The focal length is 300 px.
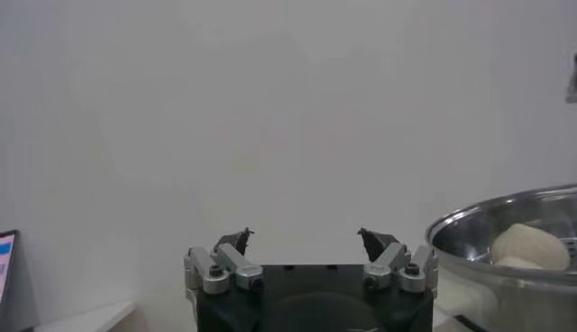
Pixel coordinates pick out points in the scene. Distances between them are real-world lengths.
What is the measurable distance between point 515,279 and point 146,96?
0.748 m

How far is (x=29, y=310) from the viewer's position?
0.725m

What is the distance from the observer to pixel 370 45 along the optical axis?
2.190 ft

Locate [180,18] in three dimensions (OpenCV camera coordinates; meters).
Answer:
(-0.258, -0.351, 0.695)

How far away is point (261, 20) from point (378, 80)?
304mm

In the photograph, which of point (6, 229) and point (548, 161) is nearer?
point (548, 161)

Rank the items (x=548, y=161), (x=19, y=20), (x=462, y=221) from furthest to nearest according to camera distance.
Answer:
(x=19, y=20) → (x=548, y=161) → (x=462, y=221)

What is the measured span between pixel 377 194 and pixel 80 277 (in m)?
0.742

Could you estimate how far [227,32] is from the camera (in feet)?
2.263

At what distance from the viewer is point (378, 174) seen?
0.670 m

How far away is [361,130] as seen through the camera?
672mm

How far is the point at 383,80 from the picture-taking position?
2.185 ft

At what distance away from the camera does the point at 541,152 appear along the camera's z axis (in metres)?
0.627

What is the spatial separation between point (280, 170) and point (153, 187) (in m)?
0.308

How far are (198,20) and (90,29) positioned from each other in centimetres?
26.7

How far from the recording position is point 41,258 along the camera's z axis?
2.372 ft

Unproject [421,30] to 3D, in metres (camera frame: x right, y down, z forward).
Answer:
(0.294, -0.306, 0.658)

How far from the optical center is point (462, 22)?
2.135 feet

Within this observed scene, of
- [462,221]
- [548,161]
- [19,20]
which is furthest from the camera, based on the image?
[19,20]

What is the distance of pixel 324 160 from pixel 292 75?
207 millimetres

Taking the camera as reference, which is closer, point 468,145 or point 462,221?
point 462,221

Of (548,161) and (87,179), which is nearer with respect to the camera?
(548,161)

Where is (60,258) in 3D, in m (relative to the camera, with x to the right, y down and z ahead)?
(-0.564, 0.224, 0.721)
